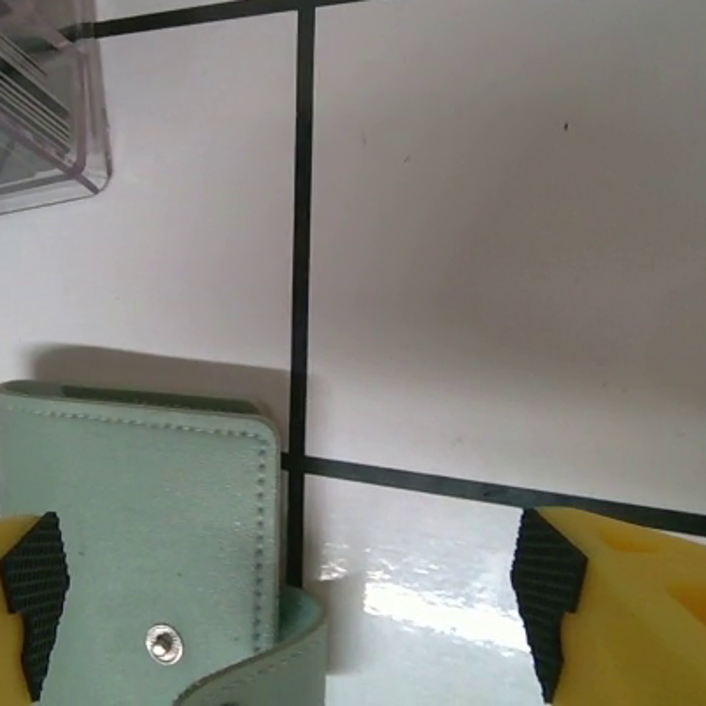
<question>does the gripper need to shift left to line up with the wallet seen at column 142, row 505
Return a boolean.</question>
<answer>True</answer>
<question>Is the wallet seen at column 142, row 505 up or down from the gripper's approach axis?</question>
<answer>Down</answer>
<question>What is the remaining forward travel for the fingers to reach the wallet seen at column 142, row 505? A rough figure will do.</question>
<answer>Approximately 5cm</answer>
